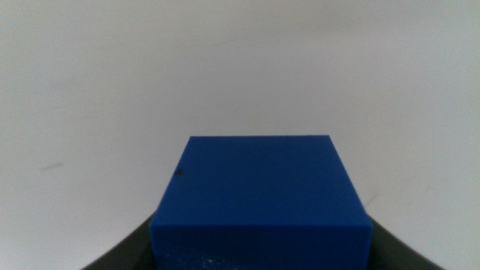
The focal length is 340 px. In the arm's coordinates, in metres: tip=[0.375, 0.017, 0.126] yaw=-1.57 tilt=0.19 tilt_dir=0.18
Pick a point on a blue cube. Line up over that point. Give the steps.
Blue cube: pixel (262, 196)
Going straight down, the gripper lands at: (255, 228)
Offset right in the image ≈ 0.001 m
Offset up in the image ≈ 0.015 m
Image right, in the arm's axes = (cos(yaw), sin(yaw)) = (cos(-1.57), sin(-1.57)) = (0.001, -1.000)
Image up, in the arm's axes = (-sin(yaw), cos(yaw)) = (1.000, 0.001)
Move = offset right × image right + offset up × image up = 0.001 × (0.001, -1.000) + 0.015 × (1.000, 0.001) = (0.015, -0.001) m
New position = tip + move = (0.375, 0.017) + (0.015, -0.001) = (0.390, 0.016) m
Length of the move = √(0.015² + (-0.001)²) = 0.015 m
Already lined up (within 0.02 m)? 0.015 < 0.02, so yes
